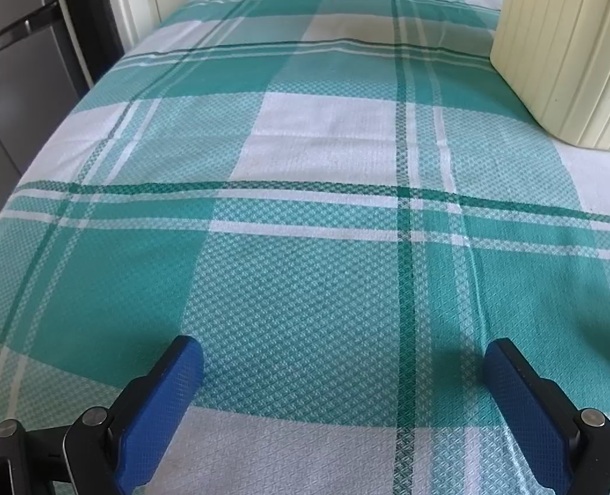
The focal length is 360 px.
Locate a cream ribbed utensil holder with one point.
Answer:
[600, 56]

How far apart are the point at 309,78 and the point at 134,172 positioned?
0.404ft

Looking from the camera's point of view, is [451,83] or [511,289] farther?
[451,83]

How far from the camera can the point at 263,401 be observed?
10.5 cm

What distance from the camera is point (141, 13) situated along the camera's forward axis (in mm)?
496

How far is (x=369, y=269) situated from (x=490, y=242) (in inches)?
2.09

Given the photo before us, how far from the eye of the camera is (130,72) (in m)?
0.256

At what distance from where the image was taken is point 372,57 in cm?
22.9

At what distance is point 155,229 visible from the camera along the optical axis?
0.149m

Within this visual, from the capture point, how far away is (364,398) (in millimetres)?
103

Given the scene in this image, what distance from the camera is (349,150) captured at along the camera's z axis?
0.554 feet

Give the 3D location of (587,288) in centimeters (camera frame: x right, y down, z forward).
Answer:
(11.8, 1.8, 11.5)

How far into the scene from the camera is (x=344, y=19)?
0.283m

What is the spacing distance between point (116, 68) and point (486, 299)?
33.9cm

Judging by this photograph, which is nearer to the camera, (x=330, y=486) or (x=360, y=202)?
(x=330, y=486)

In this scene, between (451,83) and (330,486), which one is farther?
(451,83)

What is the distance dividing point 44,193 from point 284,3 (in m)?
0.312

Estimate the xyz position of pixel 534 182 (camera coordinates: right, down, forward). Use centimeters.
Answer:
(11.5, -3.3, 15.1)
